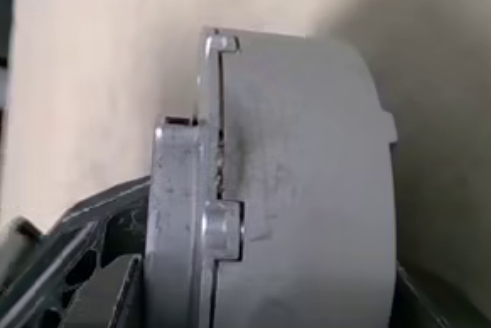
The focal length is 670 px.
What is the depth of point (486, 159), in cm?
10.2
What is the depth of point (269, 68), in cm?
9.6
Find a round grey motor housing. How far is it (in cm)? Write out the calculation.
Position in the image: (270, 249)
Endpoints: (146, 280), (392, 288)
Size in the image = √((392 - 146)² + (288 - 280)²) = 246 px
Real size ≈ 3.2 cm
Distance from the camera = focal length · real size / size in the image = 670 · 3.2 / 246 = 8.7 cm
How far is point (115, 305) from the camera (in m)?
0.080
